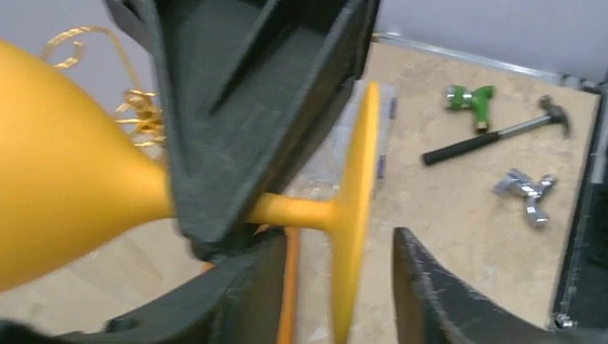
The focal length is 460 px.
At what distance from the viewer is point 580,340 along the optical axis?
0.102ft

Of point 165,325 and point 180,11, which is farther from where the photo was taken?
point 180,11

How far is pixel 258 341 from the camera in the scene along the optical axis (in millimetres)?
106

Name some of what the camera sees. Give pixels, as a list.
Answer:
- rack [132,104]

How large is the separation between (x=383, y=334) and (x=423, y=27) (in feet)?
2.00

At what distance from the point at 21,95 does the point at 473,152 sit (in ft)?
2.14

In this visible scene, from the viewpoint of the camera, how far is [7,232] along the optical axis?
0.11 meters

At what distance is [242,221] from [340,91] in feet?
0.20

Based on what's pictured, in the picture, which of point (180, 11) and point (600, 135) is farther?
point (600, 135)

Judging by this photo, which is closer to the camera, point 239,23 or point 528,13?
point 239,23

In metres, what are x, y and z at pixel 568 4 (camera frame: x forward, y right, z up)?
(0.705, 0.436, 0.276)

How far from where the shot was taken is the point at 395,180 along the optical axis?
0.67m

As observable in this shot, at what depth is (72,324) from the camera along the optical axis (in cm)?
62.9

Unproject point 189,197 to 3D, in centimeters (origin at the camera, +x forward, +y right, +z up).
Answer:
(12.0, -2.8, -0.6)

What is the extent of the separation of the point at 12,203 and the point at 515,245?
58.6 cm

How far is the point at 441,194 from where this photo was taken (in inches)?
25.41

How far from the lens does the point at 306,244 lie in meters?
0.64

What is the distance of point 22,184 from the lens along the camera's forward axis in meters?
0.11
